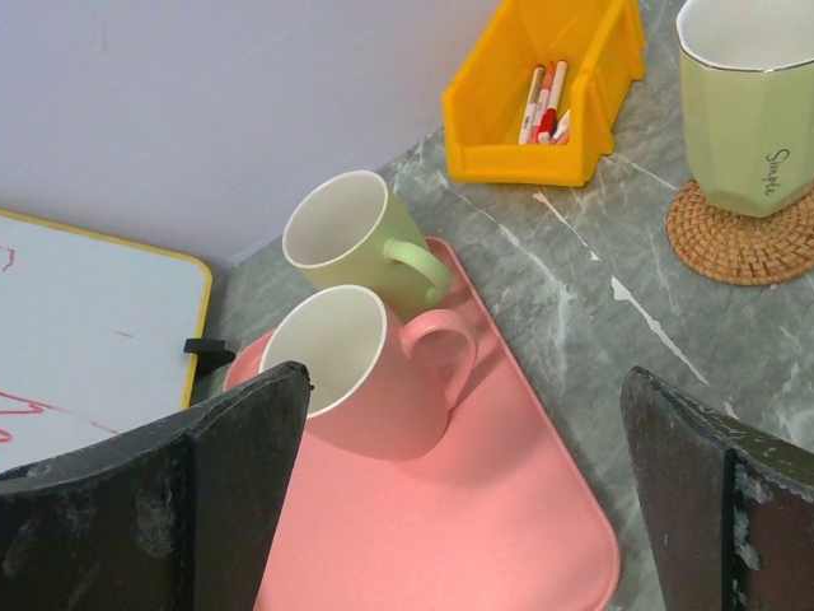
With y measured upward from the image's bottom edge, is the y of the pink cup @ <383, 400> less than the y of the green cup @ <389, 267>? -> yes
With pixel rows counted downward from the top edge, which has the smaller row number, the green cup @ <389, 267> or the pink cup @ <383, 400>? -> the green cup
